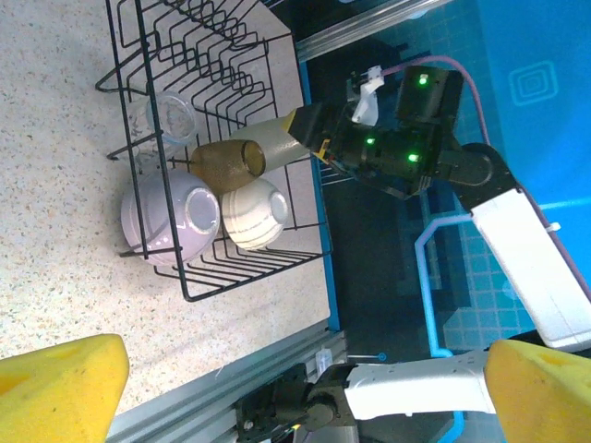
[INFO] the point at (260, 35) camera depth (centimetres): 75.5
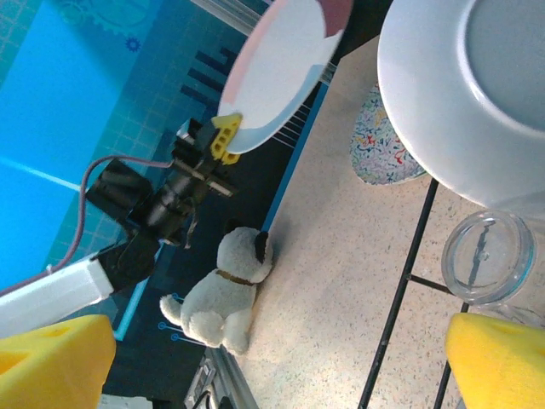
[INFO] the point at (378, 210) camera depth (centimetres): 44.5
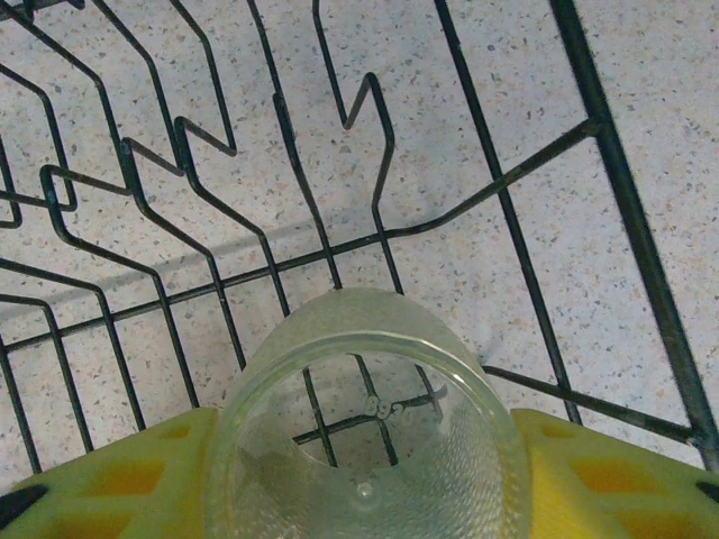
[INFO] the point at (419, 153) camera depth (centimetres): 22.1
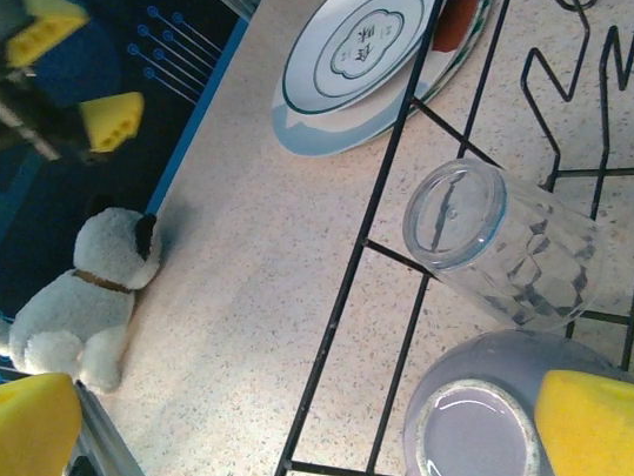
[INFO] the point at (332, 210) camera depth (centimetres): 43.4
